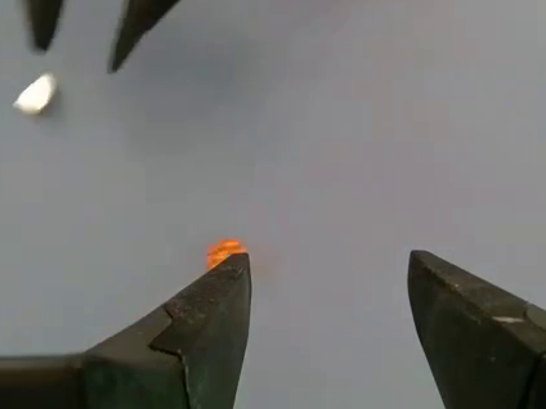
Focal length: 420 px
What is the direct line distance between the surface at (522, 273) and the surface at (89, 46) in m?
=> Around 0.328 metres.
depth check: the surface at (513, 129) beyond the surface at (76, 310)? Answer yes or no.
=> Yes.
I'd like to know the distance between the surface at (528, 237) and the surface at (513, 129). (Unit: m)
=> Around 0.080 metres.
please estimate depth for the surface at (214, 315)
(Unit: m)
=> Around 0.074 metres.
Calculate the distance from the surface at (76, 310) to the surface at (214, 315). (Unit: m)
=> Around 0.195 metres.
